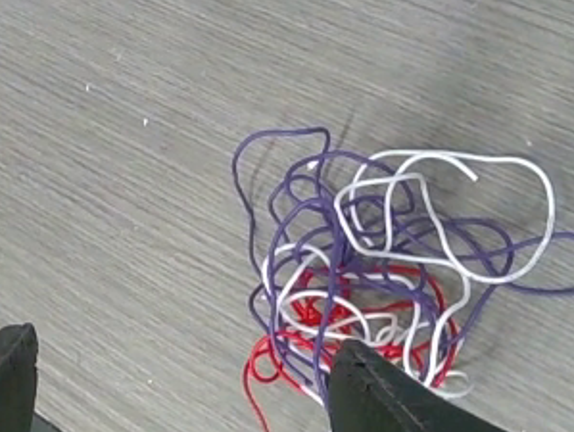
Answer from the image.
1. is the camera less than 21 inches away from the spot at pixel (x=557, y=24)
Yes.
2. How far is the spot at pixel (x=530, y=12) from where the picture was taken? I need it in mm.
It's about 277 millimeters away.
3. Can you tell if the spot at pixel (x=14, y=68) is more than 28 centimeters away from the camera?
Yes.
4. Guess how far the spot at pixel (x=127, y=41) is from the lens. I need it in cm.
33.4 centimeters or so.
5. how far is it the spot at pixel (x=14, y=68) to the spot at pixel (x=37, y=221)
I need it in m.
Around 0.076 meters.
